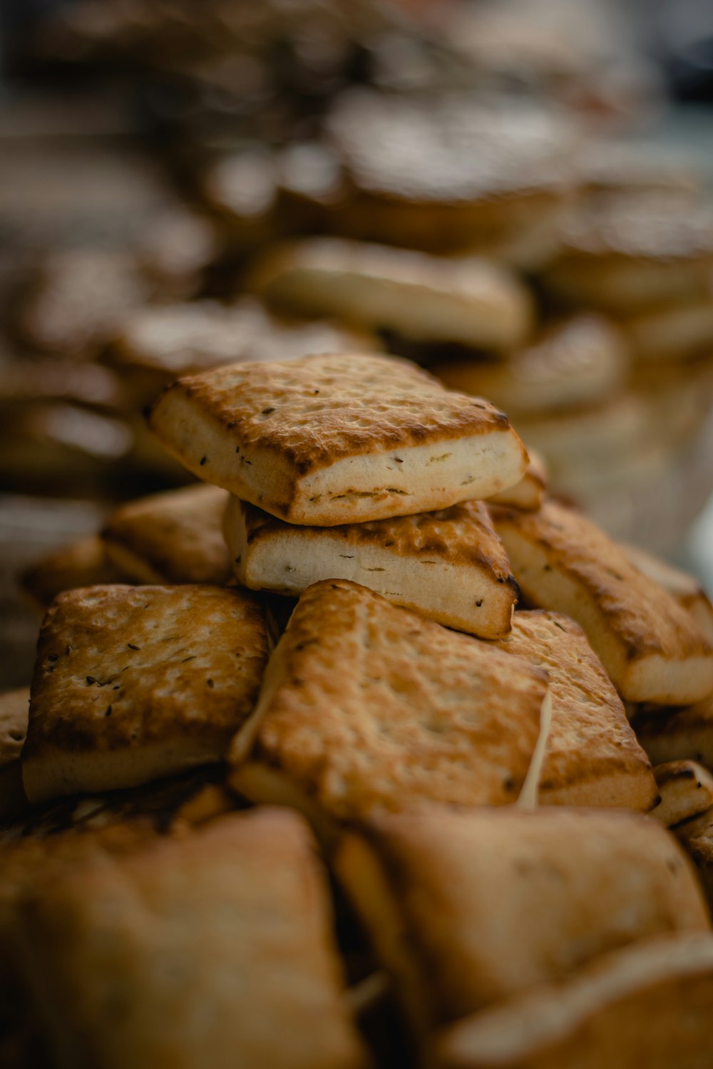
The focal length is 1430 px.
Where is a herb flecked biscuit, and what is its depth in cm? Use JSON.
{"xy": [339, 438], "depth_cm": 25.8}
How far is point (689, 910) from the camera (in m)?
0.226
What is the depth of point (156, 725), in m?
0.243
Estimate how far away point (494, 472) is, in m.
0.270
